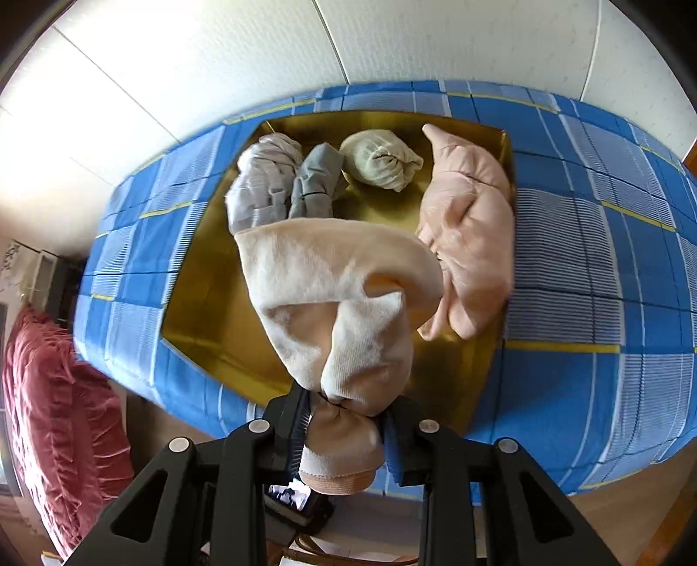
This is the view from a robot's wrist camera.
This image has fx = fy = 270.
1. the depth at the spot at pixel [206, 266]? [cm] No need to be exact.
Approx. 25 centimeters
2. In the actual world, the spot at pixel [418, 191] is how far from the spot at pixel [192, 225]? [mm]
Approx. 280 millimeters
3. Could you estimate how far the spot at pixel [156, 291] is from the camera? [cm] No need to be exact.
Approx. 30 centimeters
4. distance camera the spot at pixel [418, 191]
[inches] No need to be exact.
Approx. 9 inches
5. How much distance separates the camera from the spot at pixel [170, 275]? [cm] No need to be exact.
Approx. 29 centimeters
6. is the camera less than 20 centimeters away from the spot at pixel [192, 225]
No
